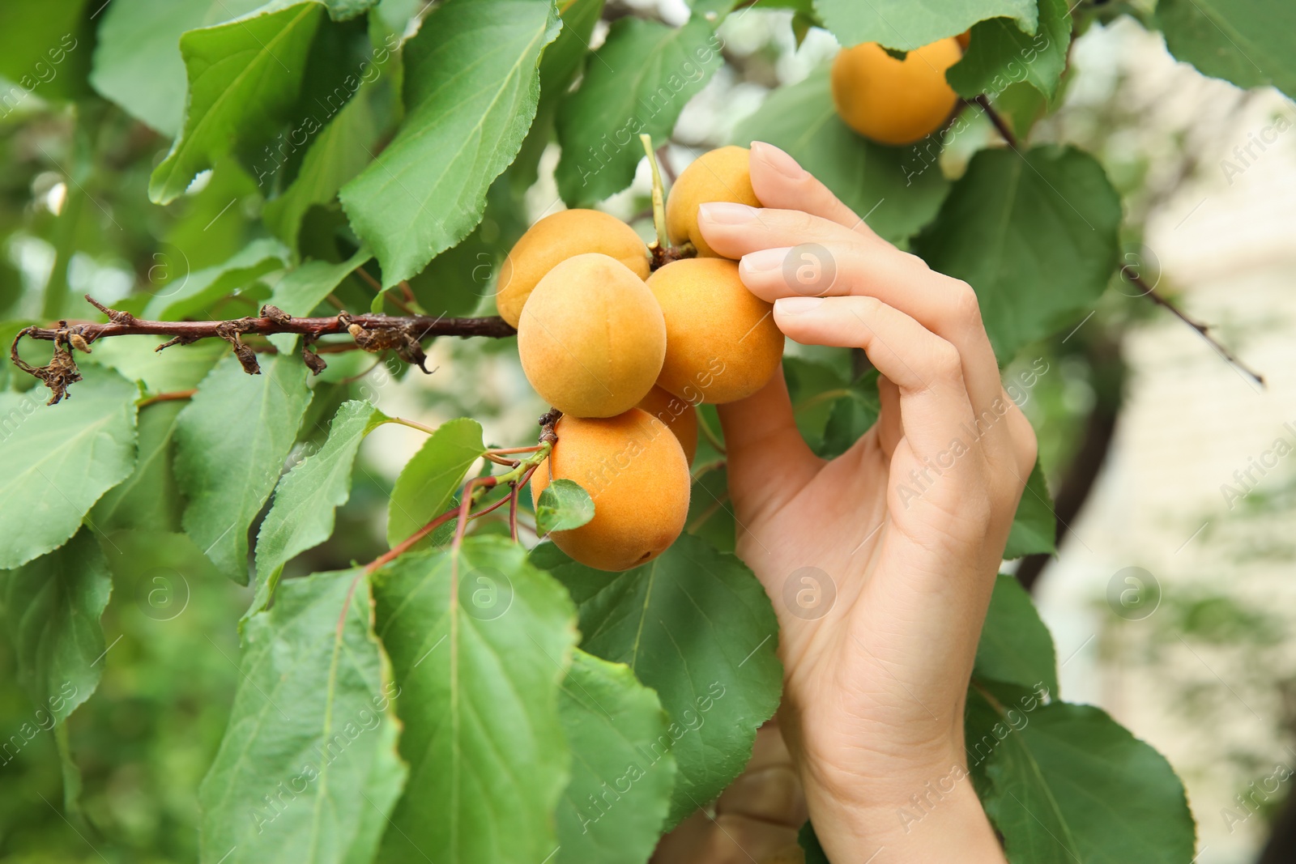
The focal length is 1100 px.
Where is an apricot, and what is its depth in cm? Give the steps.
Pixel: (591, 337)
Endpoints: (586, 253), (598, 416)
Size in pixels = sqrt((598 - 586)**2 + (416 - 253)**2) = 163 px
Actual size ~ 4.4 cm
Distance from the camera = focal length * actual size / size in pixels = 1100 * 4.4 / 163 = 29.7 cm
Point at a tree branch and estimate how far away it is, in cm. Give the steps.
Pixel: (235, 330)
Endpoints: (10, 346), (511, 326)
Size in pixels = sqrt((511 - 10)**2 + (346 - 326)**2) = 501 px
Actual size ~ 14.5 cm
Distance from the camera = focal length * actual size / size in pixels = 1100 * 14.5 / 501 = 31.8 cm
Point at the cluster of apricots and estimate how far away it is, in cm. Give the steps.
Pixel: (633, 356)
Endpoints: (606, 566), (699, 158)
Size in pixels = sqrt((699 - 606)**2 + (566 - 158)**2) = 418 px
Actual size ~ 11.6 cm
Distance from the camera = focal length * actual size / size in pixels = 1100 * 11.6 / 418 = 30.5 cm
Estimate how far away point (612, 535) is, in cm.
29.6
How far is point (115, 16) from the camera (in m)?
0.43
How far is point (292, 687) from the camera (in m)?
0.27
